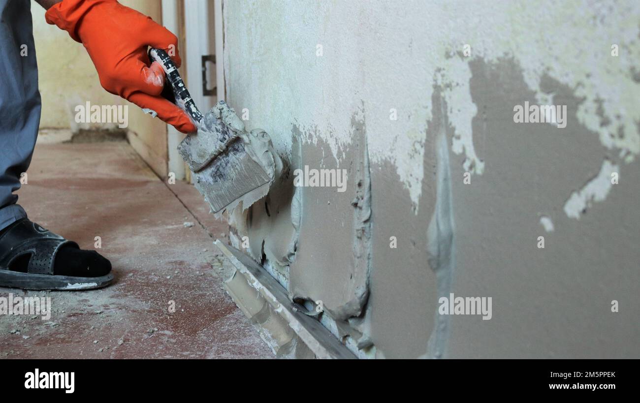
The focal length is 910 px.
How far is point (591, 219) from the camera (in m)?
0.636
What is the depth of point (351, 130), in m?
0.872
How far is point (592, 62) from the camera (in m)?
0.625
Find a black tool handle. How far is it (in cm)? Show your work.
Location: (175, 83)
Edge pixels: (154, 47), (197, 121)
Size in the image = √((197 − 154)² + (121 − 47)²) = 86 px
Physical size ≈ 10.0 cm
Depth = focal length × physical size ÷ size in the image = 910 × 10.0 ÷ 86 = 105.8 cm
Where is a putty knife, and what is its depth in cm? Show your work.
Location: (221, 149)
Edge pixels: (151, 48), (256, 200)
Size in the image = √((256 − 151)² + (200 − 48)²) = 185 px
Physical size ≈ 21.0 cm
Depth = focal length × physical size ÷ size in the image = 910 × 21.0 ÷ 185 = 103.3 cm
